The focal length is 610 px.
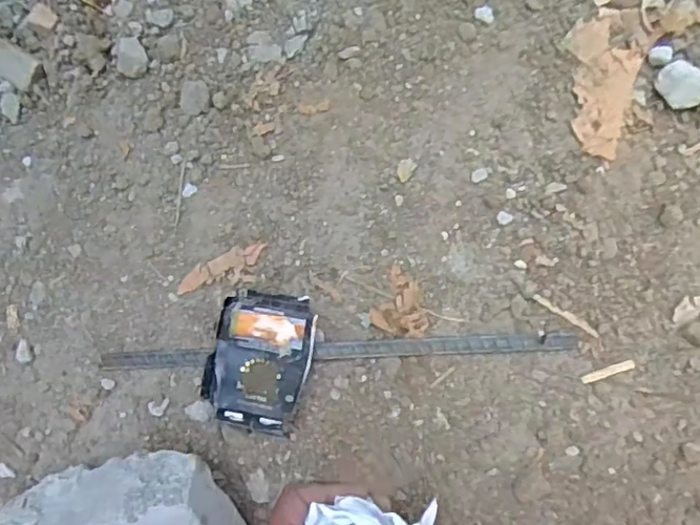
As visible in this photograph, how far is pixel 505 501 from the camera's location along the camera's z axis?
492 millimetres

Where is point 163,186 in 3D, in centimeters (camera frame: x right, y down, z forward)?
(-16.3, -6.6, 51.8)

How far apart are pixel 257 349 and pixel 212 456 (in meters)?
0.102

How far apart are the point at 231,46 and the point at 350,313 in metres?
0.248

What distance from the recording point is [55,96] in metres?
0.526

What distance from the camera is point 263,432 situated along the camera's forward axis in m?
0.490

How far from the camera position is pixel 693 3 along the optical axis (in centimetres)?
49.9

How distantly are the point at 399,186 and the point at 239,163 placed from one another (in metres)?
0.135

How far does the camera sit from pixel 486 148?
50.4cm

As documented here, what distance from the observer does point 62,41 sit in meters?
0.517

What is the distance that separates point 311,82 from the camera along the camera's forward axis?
19.87 inches

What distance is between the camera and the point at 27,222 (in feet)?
1.714

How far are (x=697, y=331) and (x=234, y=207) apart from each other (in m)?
0.376

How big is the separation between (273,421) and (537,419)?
0.684 ft

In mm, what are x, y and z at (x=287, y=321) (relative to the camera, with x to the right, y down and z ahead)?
(-50, 47, 480)

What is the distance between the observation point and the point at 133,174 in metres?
0.522

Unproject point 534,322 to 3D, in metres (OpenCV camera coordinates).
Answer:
(0.144, 0.048, 0.495)

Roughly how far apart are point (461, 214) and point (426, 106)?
9.4cm
